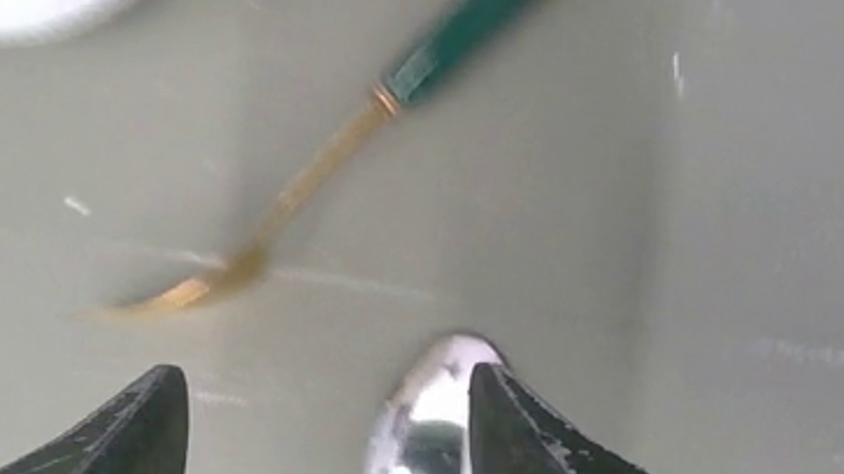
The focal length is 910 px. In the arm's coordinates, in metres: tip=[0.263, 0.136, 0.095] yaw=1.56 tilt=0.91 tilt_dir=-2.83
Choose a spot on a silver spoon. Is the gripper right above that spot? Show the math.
Silver spoon: pixel (419, 472)
Where the gripper would land: (458, 331)
Error right in the picture ≈ -0.009 m
Error up in the picture ≈ -0.035 m
Picture right, in the arm's axes = (cos(yaw), sin(yaw)) = (cos(1.56), sin(1.56)) = (0.011, 1.000)
Picture up, in the arm's axes = (-sin(yaw), cos(yaw)) = (-1.000, 0.011)
Move = error right * picture right + error up * picture up = -0.009 * (0.011, 1.000) + (-0.035) * (-1.000, 0.011) = (0.035, -0.009) m
Goal = tip + move = (0.263, 0.136) + (0.035, -0.009) = (0.298, 0.127) m
Length of the move = sqrt(0.035^2 + (-0.009)^2) = 0.036 m
Lined up (within 0.02 m)? 0.036 >= 0.02, so no
